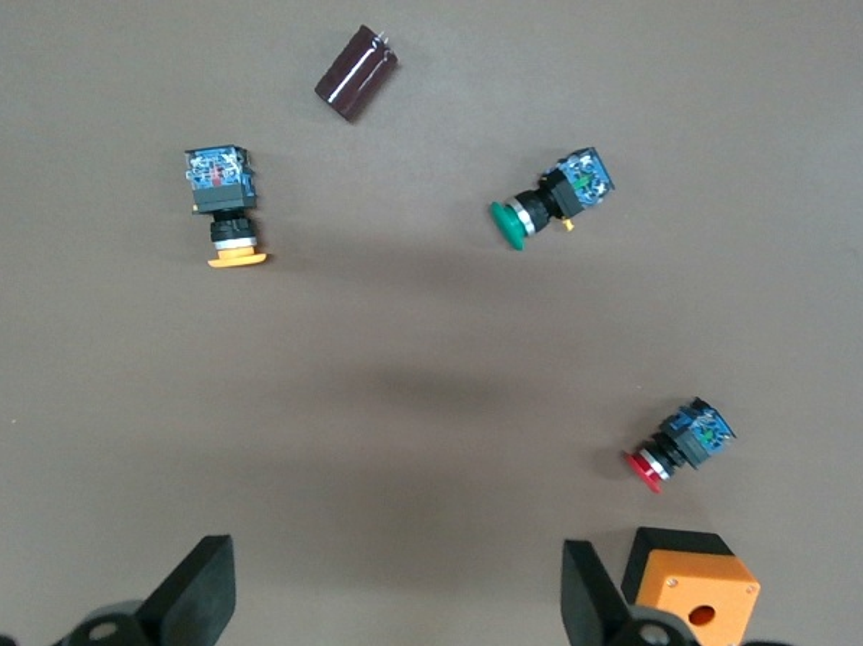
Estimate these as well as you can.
Please report the distance between the fingertips and the dark maroon cylinder. I need it in inches. A rough figure will do. Tell me briefly.
The gap from the gripper tips to the dark maroon cylinder is around 12 inches.
